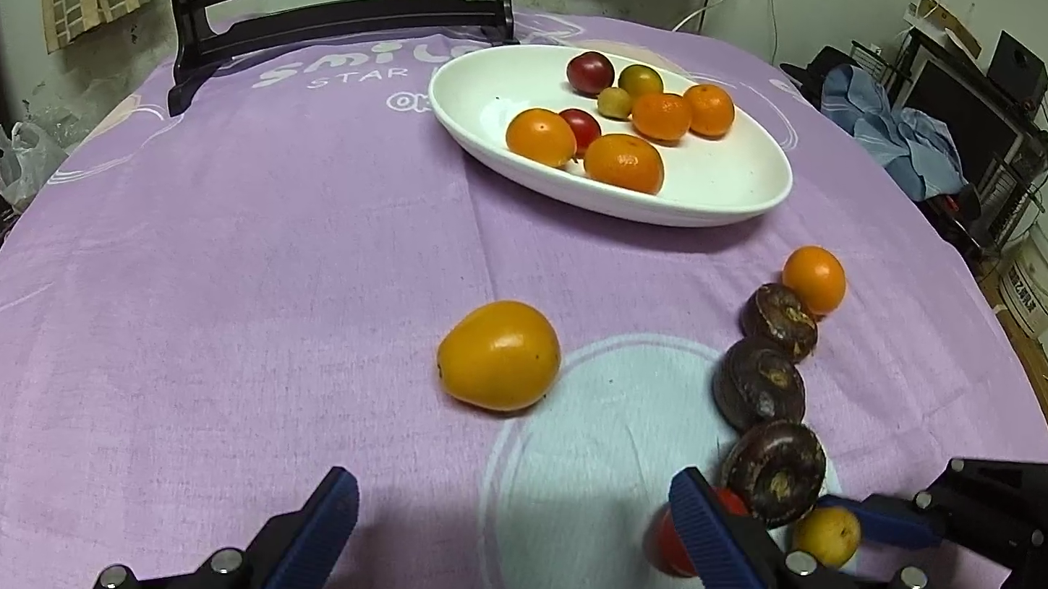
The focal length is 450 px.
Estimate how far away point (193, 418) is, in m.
0.140
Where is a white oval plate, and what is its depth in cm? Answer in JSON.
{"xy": [729, 181], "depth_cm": 27.0}
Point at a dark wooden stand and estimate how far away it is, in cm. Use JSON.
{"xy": [338, 14], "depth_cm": 33.8}
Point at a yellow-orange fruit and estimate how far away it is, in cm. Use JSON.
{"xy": [497, 355], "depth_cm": 14.2}
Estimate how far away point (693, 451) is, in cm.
16.0
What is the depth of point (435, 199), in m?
0.224
